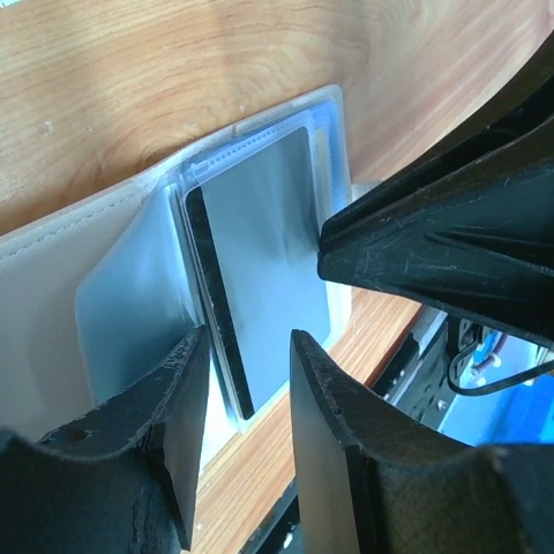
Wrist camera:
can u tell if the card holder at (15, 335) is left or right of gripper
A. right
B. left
B
